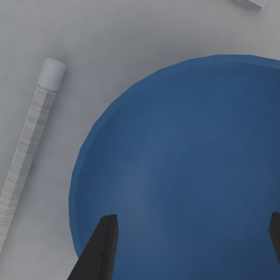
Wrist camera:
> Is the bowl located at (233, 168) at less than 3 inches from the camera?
No.
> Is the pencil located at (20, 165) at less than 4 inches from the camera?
No.
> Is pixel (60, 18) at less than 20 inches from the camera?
Yes.
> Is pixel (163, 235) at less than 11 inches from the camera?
Yes.
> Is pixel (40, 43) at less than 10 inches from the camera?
Yes.
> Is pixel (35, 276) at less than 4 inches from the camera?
No.
